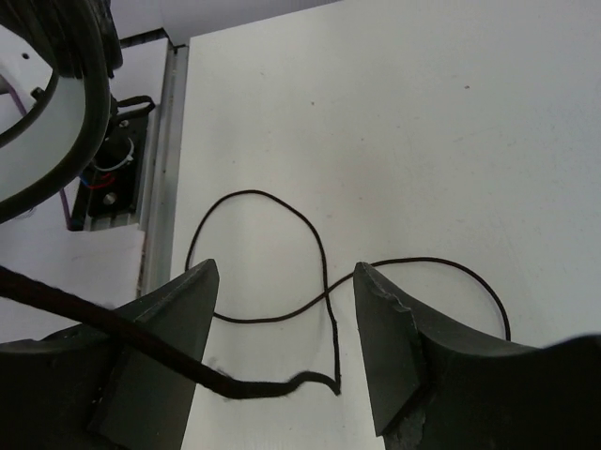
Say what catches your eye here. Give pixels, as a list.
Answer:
- loose cord (326, 295)

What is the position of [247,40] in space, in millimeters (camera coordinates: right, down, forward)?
(-97, -344, 661)

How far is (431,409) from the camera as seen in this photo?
0.222 ft

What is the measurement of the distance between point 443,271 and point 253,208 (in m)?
0.242

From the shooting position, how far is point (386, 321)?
0.102 m

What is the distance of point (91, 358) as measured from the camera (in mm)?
63

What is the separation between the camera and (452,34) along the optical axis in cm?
57.0

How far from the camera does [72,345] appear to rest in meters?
0.063

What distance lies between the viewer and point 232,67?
2.066ft

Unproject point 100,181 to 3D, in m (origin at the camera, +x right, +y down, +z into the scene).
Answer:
(-0.299, -0.073, 0.543)

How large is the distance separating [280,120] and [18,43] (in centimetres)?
31.7

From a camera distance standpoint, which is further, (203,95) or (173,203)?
(203,95)

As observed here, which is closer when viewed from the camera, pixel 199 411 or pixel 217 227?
pixel 199 411

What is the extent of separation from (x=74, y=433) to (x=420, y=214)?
412mm

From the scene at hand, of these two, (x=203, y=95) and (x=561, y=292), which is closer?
(x=561, y=292)

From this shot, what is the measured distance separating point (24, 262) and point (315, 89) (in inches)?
19.22

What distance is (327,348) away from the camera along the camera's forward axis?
0.376 m

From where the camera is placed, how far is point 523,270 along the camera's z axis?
0.377 meters
